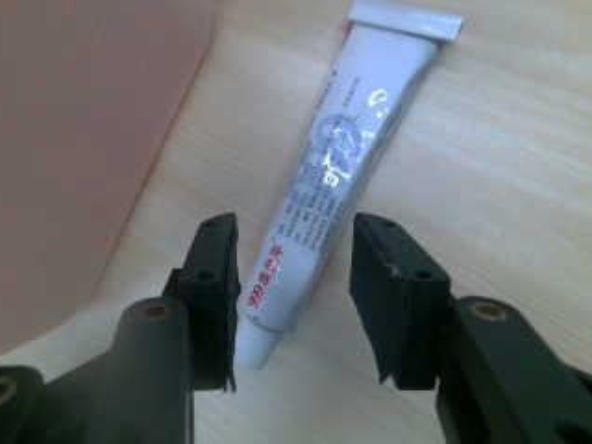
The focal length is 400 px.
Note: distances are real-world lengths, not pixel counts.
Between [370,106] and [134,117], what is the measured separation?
0.254ft

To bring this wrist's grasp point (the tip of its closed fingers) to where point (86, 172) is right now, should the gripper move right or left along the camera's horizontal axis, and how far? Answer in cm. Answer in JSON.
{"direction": "left", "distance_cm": 6.2}

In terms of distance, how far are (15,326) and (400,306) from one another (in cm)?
11.9

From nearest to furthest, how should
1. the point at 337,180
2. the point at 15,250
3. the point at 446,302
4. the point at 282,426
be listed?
1. the point at 446,302
2. the point at 15,250
3. the point at 337,180
4. the point at 282,426

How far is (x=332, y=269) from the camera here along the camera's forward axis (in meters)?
0.153

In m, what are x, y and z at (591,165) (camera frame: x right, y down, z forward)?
(0.095, -0.018, 0.139)

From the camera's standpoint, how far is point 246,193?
155 millimetres

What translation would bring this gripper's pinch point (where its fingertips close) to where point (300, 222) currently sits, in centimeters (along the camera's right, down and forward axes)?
(0.3, -0.6, 2.5)

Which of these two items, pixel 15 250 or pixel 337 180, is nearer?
pixel 15 250

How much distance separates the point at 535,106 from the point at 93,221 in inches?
6.08

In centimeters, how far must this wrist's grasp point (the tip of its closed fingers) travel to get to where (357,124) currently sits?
4.8

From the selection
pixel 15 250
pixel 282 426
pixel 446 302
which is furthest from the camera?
pixel 282 426

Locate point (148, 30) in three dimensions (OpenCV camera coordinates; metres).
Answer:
(-0.043, -0.056, 0.114)

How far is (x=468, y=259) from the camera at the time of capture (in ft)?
0.481

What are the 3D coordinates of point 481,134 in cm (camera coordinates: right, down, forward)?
(6.3, -3.0, 14.3)

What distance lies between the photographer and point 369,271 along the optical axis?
3.67 inches

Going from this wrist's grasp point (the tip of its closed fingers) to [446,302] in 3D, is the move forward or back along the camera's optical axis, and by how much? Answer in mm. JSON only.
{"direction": "back", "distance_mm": 37}

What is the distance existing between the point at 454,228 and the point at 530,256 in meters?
0.026

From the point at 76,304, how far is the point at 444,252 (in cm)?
14.2

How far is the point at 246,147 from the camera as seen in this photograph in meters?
0.154

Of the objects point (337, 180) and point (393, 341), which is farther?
point (337, 180)

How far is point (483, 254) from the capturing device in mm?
146

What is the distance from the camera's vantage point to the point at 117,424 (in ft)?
0.149

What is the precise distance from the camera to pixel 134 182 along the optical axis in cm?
14.8

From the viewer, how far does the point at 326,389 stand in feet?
0.516

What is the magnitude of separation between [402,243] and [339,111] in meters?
0.062

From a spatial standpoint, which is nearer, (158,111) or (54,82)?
(54,82)
